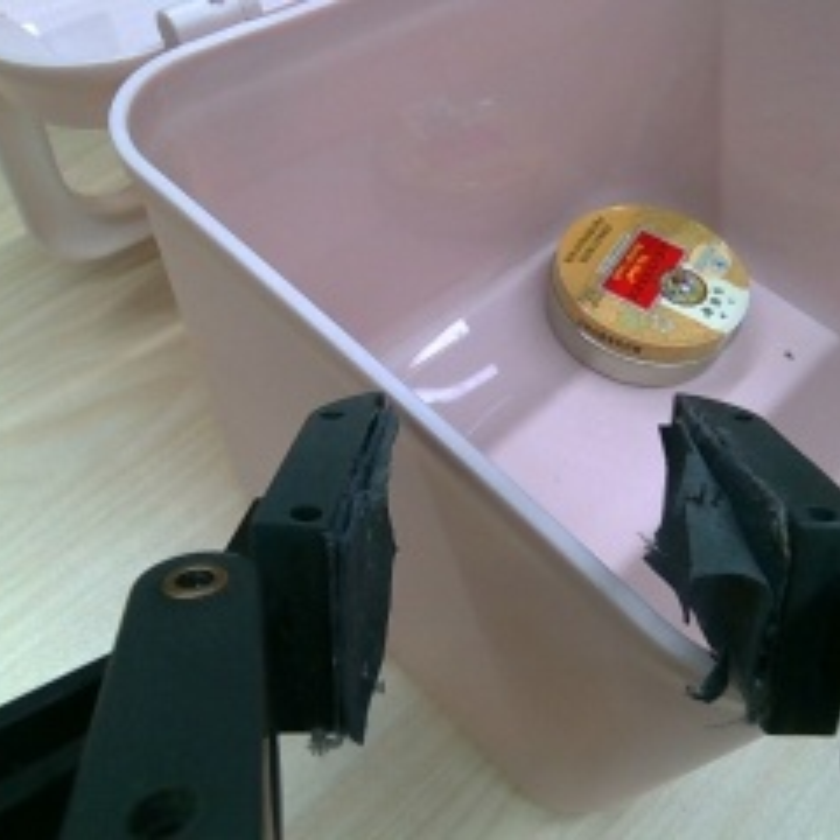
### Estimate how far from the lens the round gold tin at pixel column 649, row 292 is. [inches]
10.3 inches

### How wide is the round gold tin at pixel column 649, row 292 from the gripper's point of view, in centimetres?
6.9 centimetres

